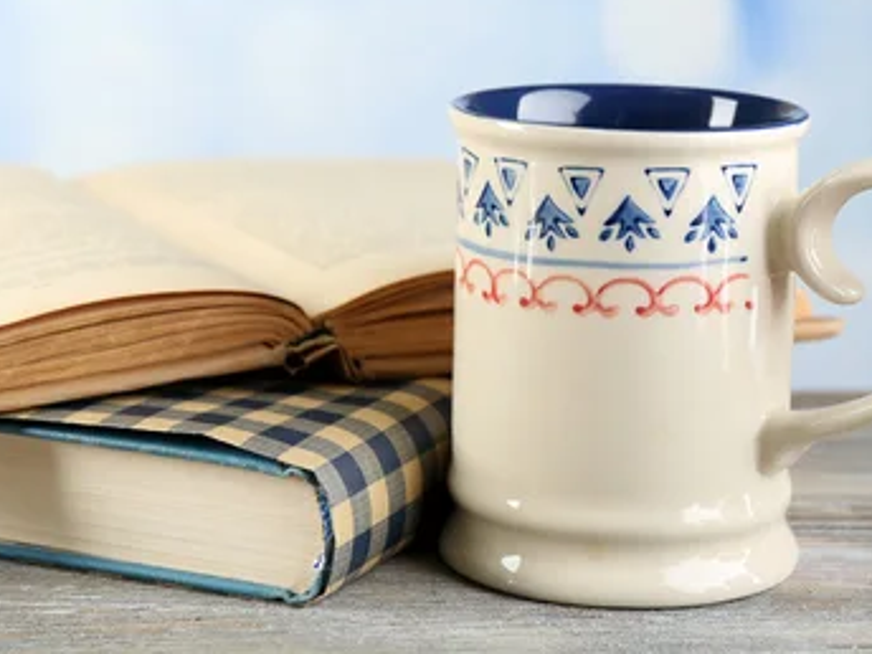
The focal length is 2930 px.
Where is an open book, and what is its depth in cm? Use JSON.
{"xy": [26, 292], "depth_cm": 68.6}
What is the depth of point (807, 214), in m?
0.63
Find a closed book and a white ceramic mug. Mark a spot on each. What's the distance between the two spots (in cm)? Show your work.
Closed book: at (163, 485), depth ≈ 65.7 cm
White ceramic mug: at (655, 338), depth ≈ 62.8 cm
Gap in the image plane ≈ 11.2 cm
Depth gap = 65.7 - 62.8 = 2.9 cm
Straight-line distance = sqrt(gap in the image plane^2 + depth gap^2) = sqrt(11.2^2 + 2.9^2) = 11.6 cm
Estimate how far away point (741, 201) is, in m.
0.63
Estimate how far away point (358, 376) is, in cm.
71.2
